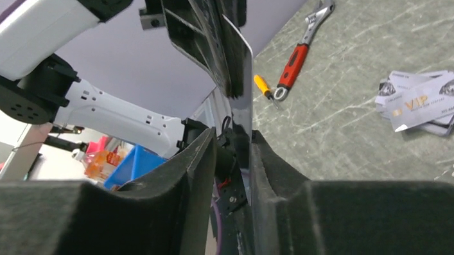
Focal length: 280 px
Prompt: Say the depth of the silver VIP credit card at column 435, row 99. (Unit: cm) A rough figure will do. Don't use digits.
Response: Thirty-four centimetres.

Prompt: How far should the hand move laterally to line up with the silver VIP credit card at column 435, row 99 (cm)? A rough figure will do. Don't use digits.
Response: Twenty-four centimetres right.

